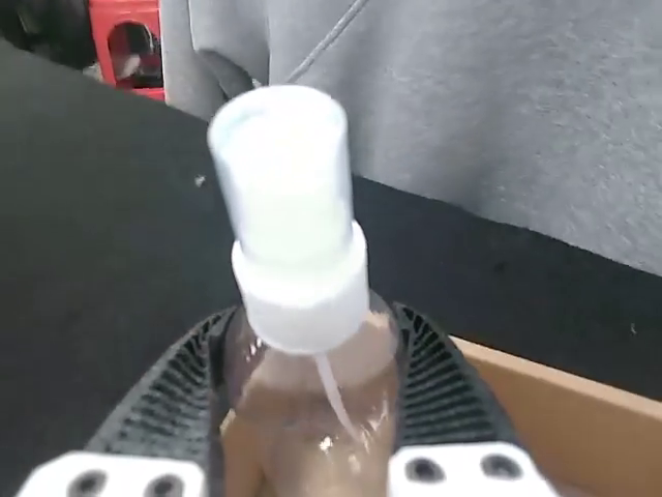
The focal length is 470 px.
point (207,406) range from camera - 4 in
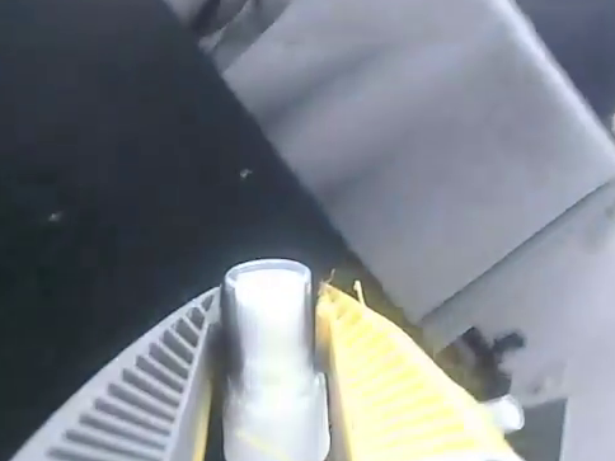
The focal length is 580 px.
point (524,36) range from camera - 22 in
